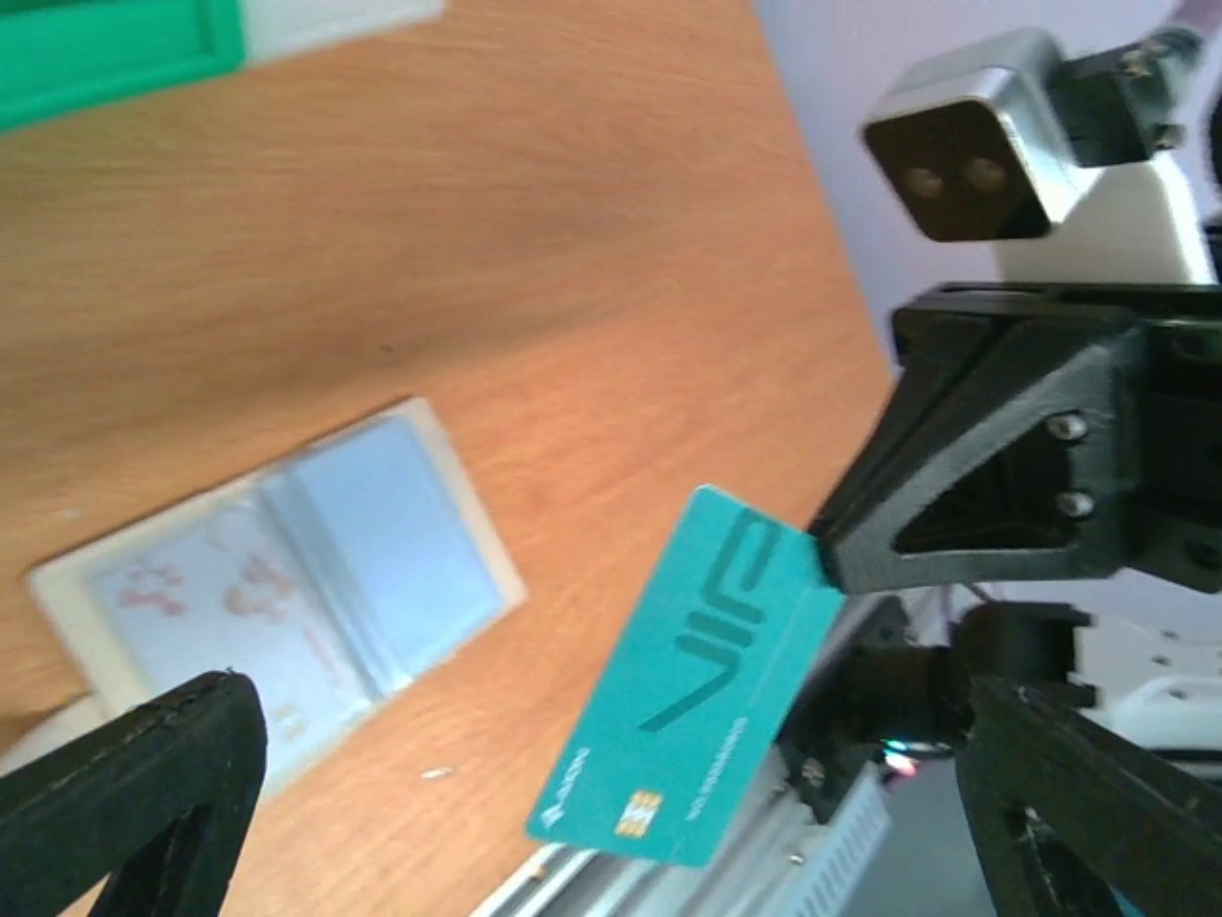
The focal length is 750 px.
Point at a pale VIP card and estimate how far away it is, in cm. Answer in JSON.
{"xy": [214, 597], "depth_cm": 25.6}
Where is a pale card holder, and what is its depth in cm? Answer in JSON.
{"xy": [340, 568], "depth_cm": 28.7}
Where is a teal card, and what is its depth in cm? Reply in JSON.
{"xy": [736, 612], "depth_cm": 16.7}
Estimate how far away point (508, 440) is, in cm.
36.9
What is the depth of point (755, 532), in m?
0.164
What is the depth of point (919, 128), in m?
0.170
